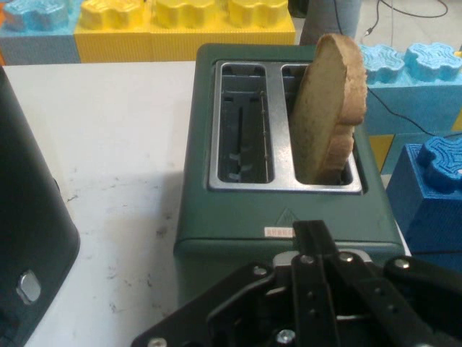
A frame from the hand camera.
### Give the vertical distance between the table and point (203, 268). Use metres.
0.143

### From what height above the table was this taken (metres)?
0.351

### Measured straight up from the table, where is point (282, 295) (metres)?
0.228

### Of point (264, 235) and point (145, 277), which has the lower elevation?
point (145, 277)

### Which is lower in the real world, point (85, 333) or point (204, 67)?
point (85, 333)

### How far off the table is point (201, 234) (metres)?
0.159

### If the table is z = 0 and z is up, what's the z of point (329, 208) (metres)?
0.160

